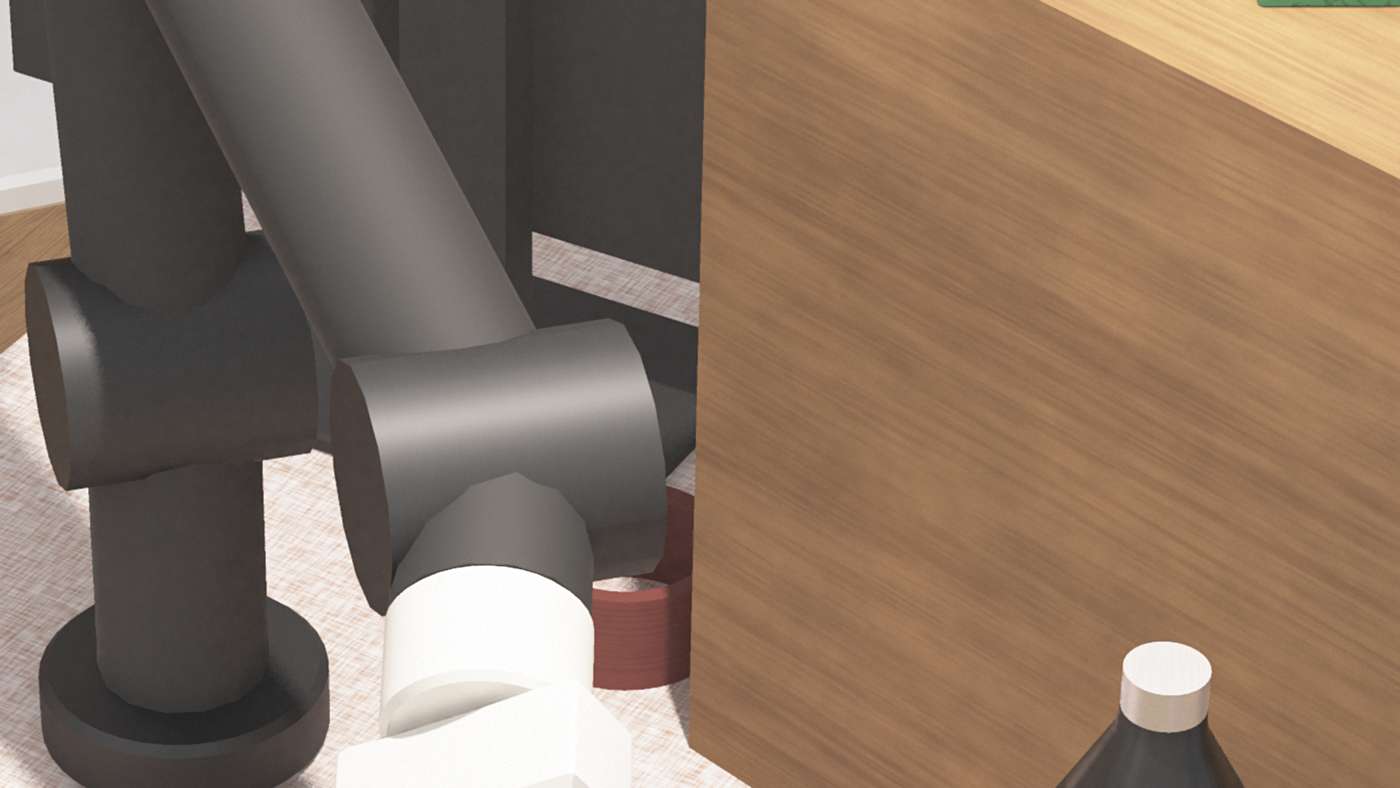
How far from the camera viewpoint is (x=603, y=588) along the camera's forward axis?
91.06 inches

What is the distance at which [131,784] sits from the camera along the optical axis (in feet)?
7.11

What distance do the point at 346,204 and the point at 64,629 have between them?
15.61 inches

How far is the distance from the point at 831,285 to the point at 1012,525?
0.12 metres

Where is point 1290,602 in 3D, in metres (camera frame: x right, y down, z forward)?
(0.218, 0.077, 1.902)

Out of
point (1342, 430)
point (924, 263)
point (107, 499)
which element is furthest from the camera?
point (107, 499)

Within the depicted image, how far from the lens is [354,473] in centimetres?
187.6

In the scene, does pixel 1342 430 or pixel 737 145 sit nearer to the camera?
pixel 1342 430

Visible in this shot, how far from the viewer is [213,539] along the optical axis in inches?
83.88

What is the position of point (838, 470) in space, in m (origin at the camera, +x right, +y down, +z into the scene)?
(0.055, 0.031, 2.067)

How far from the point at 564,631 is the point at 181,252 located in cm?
33.8

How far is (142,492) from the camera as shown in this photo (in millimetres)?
2113

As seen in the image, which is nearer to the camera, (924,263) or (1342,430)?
(1342,430)

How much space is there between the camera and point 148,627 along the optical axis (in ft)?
7.06

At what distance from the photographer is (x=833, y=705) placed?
2132mm

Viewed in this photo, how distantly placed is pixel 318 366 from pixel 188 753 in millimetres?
327

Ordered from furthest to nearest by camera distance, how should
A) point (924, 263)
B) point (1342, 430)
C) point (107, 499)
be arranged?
point (107, 499) > point (924, 263) > point (1342, 430)

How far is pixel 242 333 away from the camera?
2.08 meters

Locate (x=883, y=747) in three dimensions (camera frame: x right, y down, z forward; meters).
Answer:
(0.075, 0.145, 2.118)

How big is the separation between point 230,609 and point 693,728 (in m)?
0.21

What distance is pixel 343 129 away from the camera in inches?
75.05

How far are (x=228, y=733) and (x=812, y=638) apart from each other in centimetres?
25.1
